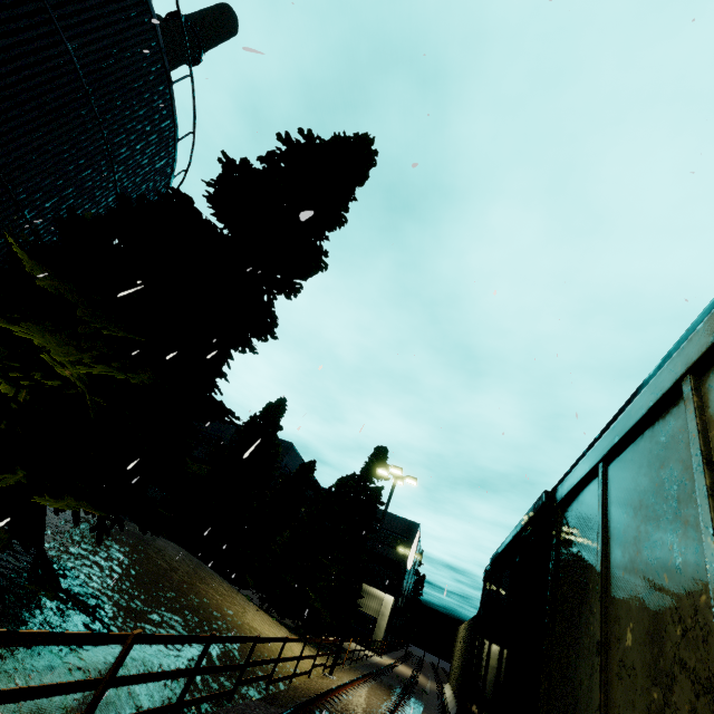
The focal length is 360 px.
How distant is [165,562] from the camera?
16391mm

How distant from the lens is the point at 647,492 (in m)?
2.37

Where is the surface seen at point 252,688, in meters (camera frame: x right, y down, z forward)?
(-2.99, 9.50, 10.22)

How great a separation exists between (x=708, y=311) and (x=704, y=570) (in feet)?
4.45

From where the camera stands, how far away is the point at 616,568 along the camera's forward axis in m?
2.55

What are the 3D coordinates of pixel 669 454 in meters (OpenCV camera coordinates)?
(1.94, 0.60, 2.21)

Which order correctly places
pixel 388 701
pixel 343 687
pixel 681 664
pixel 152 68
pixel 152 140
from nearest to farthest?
pixel 681 664 → pixel 152 68 → pixel 152 140 → pixel 343 687 → pixel 388 701

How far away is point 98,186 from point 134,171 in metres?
1.58

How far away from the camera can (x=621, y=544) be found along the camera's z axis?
255 centimetres

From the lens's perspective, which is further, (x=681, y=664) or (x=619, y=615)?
(x=619, y=615)

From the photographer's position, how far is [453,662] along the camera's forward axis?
58.5 ft

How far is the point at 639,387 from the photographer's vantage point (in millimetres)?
2688

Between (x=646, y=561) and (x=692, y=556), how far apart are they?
0.47m

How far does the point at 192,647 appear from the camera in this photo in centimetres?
929

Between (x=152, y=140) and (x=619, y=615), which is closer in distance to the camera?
(x=619, y=615)

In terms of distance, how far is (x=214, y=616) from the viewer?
13.4 metres

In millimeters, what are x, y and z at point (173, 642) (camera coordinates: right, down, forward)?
(-3295, 5118, 6410)

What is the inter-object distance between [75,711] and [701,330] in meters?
8.74

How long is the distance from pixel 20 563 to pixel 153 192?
1299cm

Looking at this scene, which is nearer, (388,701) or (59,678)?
(59,678)

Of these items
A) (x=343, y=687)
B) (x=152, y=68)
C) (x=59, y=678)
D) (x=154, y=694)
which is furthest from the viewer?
(x=343, y=687)

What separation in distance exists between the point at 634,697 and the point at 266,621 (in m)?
22.0

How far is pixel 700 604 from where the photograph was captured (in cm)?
167
